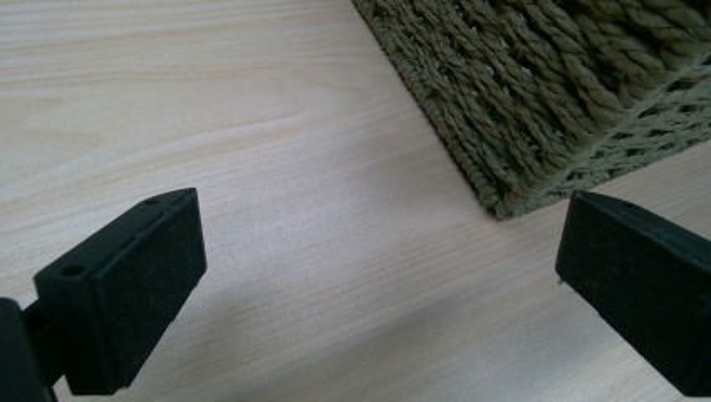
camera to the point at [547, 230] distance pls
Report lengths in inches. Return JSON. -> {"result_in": 5.6}
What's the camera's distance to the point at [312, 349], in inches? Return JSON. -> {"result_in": 4.2}
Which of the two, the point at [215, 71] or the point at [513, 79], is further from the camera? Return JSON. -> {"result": "point at [215, 71]"}
